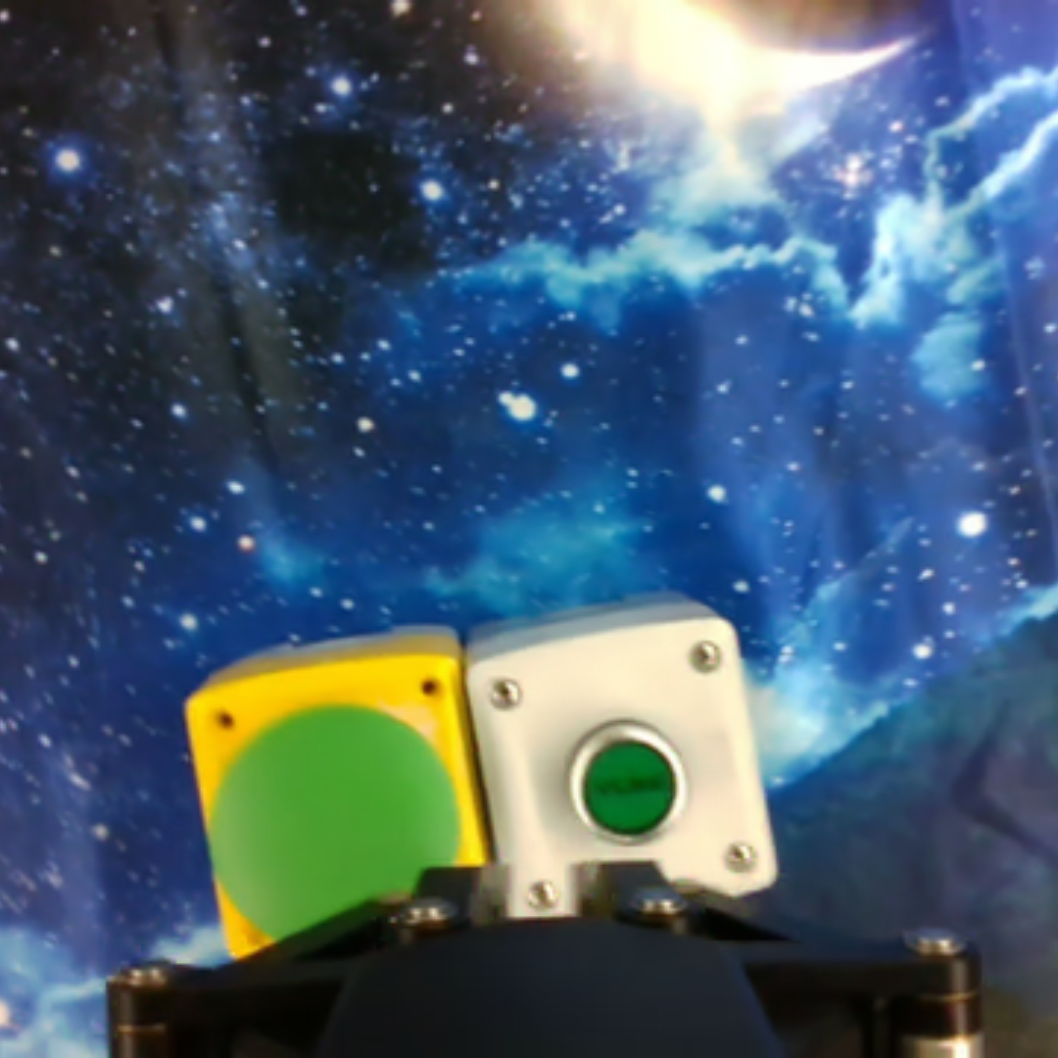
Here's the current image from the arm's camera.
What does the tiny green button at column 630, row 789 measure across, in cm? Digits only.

2.3

